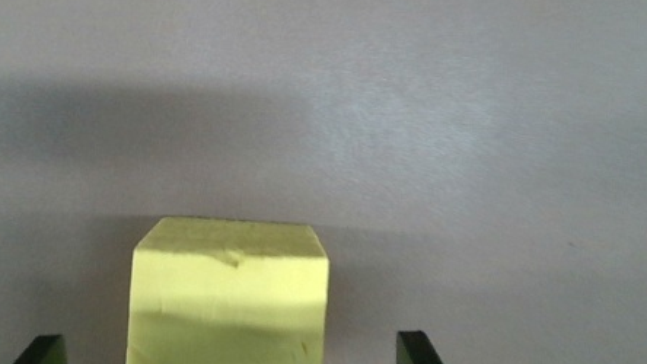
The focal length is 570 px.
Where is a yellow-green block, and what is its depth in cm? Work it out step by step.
Position in the image: (229, 296)
Edge pixels: (129, 332), (322, 346)
Apparent span = √((322 - 129)² + (346 - 332)²) = 194 px
Actual span ≈ 5.4 cm
Distance = focal length × actual span / apparent span = 570 × 5.4 / 194 = 15.9 cm
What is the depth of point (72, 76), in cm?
22.2
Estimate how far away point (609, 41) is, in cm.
22.7
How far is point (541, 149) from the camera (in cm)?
22.7
